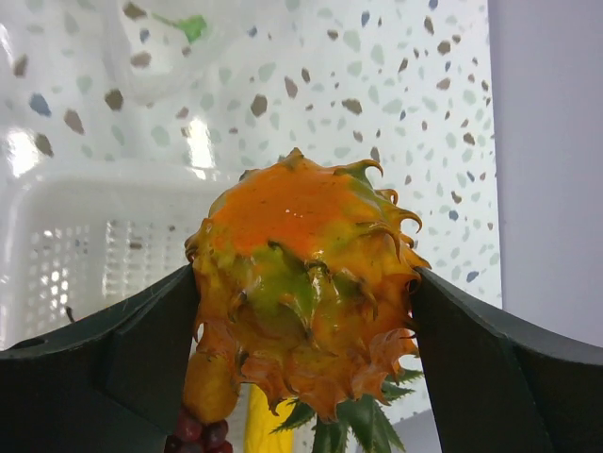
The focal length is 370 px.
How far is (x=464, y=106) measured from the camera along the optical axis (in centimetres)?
44.8

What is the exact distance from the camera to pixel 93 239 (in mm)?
327

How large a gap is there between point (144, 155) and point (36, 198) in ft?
0.308

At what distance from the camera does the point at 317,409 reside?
14.0cm

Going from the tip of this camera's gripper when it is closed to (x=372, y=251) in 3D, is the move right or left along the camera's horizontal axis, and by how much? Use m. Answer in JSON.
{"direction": "right", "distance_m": 0.023}

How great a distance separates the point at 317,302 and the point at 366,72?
1.139 ft

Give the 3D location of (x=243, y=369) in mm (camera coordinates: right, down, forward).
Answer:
(-23, 48, 129)

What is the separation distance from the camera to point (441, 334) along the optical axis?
112 mm

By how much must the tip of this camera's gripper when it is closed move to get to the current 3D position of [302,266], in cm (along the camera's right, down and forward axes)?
(0.0, -0.7, -3.5)

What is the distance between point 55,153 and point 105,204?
56mm

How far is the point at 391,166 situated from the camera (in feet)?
1.390

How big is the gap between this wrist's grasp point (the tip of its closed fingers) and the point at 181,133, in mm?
249

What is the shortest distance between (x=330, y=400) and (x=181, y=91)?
0.991 feet

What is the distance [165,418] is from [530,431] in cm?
9.5

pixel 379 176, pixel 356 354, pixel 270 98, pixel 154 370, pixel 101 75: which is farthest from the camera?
pixel 379 176

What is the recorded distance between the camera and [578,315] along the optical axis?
42.6cm

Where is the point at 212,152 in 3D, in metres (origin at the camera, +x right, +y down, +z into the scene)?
(-0.092, -0.076, 0.353)

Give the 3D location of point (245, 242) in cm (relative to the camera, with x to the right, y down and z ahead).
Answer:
(-2.1, 0.3, 12.1)

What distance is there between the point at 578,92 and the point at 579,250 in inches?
6.71

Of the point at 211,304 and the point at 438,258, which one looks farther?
the point at 438,258

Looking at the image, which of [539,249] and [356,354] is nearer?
[356,354]

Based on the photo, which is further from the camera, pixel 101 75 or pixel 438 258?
pixel 438 258

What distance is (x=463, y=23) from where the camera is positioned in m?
0.432

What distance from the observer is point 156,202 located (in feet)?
1.118

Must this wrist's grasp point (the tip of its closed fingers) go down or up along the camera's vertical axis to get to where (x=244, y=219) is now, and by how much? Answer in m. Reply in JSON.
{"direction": "up", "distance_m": 0.022}

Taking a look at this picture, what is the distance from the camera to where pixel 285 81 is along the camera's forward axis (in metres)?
0.368

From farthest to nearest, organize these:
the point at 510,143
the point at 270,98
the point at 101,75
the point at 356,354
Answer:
1. the point at 510,143
2. the point at 270,98
3. the point at 101,75
4. the point at 356,354
